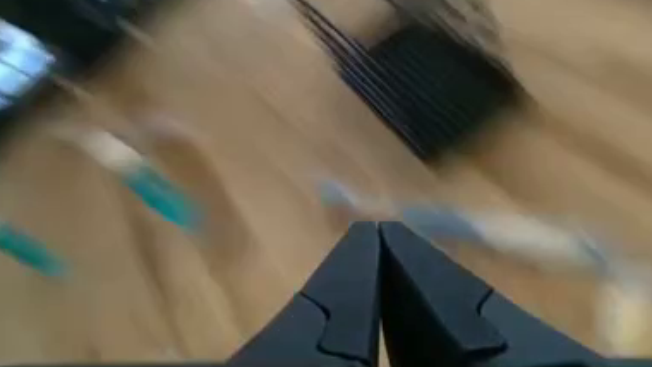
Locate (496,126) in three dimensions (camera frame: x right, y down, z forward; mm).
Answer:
(106, -36, 342)

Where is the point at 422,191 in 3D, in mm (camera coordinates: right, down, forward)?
(60, 4, 342)

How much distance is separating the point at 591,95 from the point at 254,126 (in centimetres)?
25.7

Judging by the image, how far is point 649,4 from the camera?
334 mm

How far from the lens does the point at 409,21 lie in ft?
1.433

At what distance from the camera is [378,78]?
40.9 centimetres

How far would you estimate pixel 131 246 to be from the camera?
0.454m

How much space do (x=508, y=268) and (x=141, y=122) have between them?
0.400 meters

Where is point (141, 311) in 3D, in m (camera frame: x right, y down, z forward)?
(-0.132, 0.091, 0.407)

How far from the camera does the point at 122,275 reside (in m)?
0.440

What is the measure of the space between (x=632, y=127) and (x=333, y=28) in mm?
267

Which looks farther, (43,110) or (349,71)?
(43,110)

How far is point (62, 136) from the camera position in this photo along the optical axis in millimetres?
623

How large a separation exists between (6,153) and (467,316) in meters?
0.724

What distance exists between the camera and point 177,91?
0.555m

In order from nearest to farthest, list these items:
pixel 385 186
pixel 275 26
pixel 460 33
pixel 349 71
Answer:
pixel 385 186 < pixel 460 33 < pixel 349 71 < pixel 275 26

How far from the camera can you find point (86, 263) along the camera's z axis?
0.470 meters

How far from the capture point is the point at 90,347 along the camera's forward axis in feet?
1.353

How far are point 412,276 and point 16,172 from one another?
25.79 inches

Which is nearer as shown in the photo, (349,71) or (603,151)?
(603,151)

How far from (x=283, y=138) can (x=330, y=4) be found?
0.153 meters

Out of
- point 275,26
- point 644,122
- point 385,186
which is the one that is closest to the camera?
point 644,122

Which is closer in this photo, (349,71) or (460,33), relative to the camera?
(460,33)
